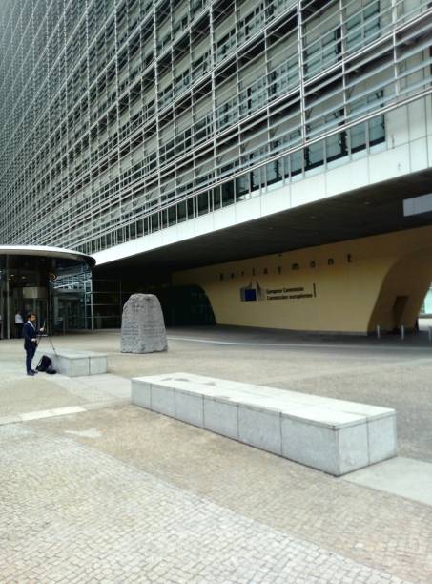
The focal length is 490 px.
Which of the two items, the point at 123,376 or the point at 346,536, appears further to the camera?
the point at 123,376

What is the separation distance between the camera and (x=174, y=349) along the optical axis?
19750mm

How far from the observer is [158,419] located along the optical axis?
292 inches

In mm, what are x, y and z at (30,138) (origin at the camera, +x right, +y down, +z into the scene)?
(-24927, -20517, 65312)

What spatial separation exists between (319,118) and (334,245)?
997 cm

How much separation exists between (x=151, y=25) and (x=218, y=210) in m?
17.0

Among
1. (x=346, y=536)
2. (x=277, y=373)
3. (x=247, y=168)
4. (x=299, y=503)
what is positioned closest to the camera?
(x=346, y=536)

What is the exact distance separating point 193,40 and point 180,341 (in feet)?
55.3

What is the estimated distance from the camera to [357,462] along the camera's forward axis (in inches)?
194

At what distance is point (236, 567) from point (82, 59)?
49.7 meters

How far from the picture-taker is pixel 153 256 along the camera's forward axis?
34188 millimetres

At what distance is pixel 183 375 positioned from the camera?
8938 millimetres

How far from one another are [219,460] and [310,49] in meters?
18.9

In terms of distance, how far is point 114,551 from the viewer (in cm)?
339

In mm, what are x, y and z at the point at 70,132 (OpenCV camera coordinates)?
(-14682, -16074, 49031)

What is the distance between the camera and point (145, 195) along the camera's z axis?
1298 inches

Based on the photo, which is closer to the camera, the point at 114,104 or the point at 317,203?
the point at 317,203

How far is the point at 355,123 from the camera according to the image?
1642 cm

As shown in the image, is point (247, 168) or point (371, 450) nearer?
point (371, 450)

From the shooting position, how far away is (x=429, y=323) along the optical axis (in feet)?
133

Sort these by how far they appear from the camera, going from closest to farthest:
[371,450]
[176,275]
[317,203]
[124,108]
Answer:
[371,450] < [317,203] < [124,108] < [176,275]

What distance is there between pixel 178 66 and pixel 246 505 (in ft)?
97.7

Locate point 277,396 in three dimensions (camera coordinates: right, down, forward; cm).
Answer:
(82, 140, 654)
